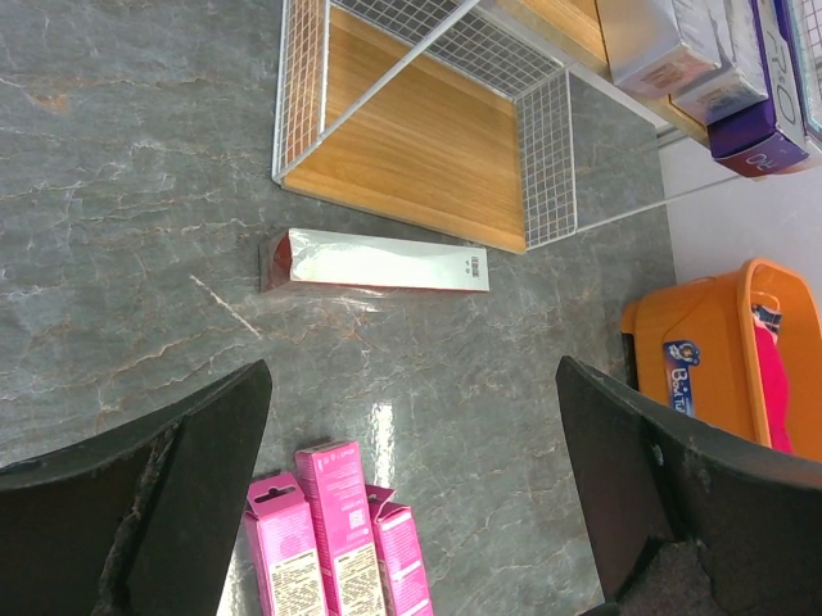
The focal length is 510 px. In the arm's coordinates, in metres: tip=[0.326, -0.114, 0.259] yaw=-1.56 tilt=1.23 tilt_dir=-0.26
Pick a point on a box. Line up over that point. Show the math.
Box: pixel (329, 469)
Spot straight below the gripper: (192, 413)
Error right in the image ~ 0.090 m
Error up in the image ~ -0.038 m
Image right, in the arm's axes = (cos(yaw), sin(yaw)) = (cos(-1.56), sin(-1.56)) = (0.011, -1.000)
Image up, in the arm's axes = (-sin(yaw), cos(yaw)) = (1.000, 0.011)
Move = error right * image right + error up * image up = 0.090 * (0.011, -1.000) + (-0.038) * (1.000, 0.011) = (-0.037, -0.090) m
New position = tip + move = (0.326, -0.114) + (-0.037, -0.090) = (0.289, -0.204) m
Length of the move = sqrt((-0.037)**2 + (-0.090)**2) = 0.097 m
Already lined up (within 0.02 m)? 0.097 >= 0.02, so no
